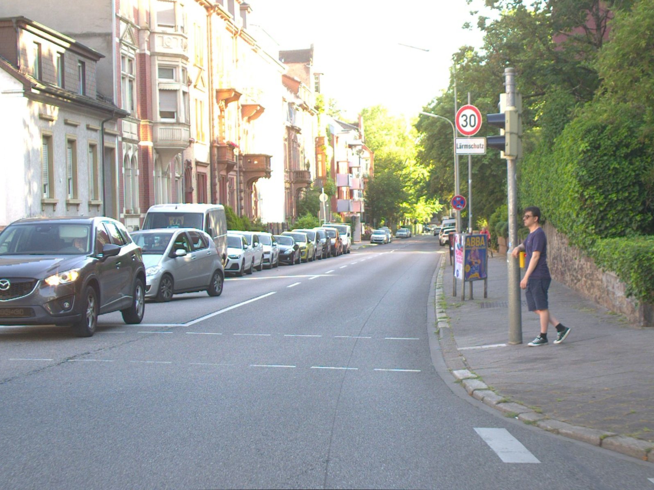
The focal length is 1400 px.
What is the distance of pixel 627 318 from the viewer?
20.3 metres

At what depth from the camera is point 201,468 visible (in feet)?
28.9

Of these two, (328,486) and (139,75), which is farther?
(139,75)

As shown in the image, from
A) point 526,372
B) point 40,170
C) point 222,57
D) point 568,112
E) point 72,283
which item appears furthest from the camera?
point 222,57

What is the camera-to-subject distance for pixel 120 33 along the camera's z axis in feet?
173

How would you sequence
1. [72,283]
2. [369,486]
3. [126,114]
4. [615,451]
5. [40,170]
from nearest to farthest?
[369,486]
[615,451]
[72,283]
[40,170]
[126,114]

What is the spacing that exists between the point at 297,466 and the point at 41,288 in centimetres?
998

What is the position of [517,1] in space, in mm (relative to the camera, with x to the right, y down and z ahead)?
(4833, -6128, 35547)

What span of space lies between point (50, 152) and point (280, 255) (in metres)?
16.0

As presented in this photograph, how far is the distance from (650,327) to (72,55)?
1269 inches

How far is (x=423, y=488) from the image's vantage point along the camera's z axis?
27.6ft

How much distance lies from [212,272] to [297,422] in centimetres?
1975

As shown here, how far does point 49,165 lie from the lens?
42.7 metres

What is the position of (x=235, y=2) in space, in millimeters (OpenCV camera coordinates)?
(-5223, -13748, 79812)

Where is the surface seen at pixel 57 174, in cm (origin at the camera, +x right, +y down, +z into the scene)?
(-840, -217, 4346)

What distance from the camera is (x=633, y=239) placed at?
21989 millimetres

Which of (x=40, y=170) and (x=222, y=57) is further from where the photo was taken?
(x=222, y=57)

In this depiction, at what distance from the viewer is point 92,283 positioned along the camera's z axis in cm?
1871

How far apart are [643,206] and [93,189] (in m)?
28.3

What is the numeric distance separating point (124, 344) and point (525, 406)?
283 inches

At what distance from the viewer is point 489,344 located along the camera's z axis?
58.6ft

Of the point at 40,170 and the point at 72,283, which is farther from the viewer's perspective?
the point at 40,170

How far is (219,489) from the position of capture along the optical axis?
321 inches
